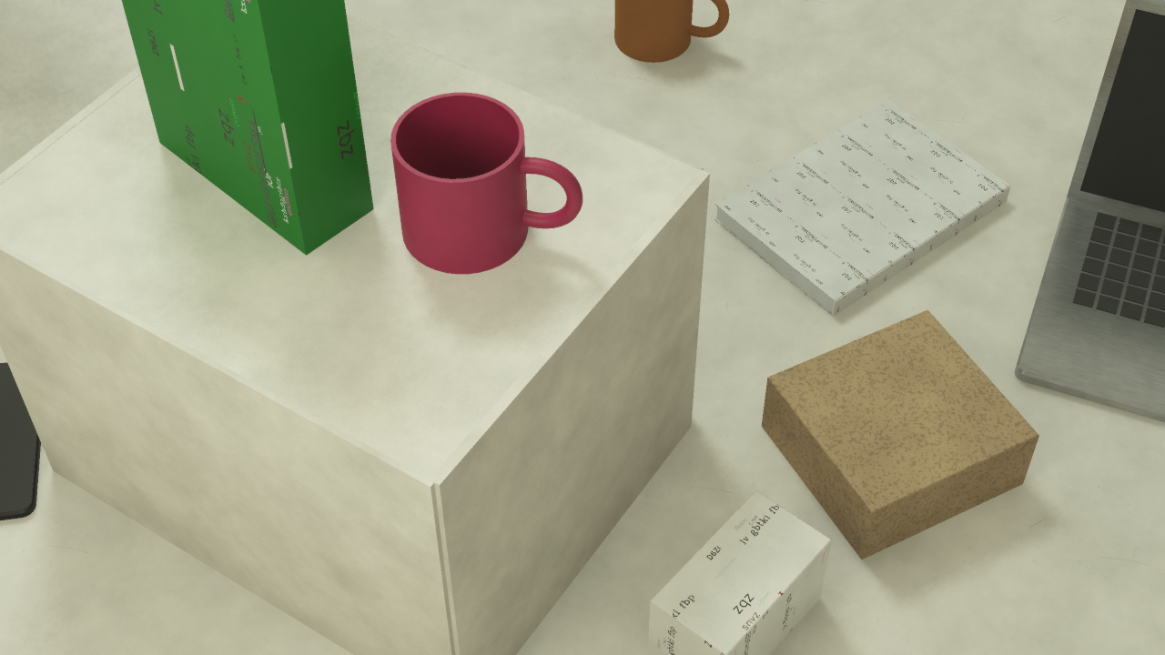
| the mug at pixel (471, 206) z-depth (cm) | 96.3 |
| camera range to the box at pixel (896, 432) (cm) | 118.2 |
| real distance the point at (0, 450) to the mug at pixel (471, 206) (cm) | 49.5 |
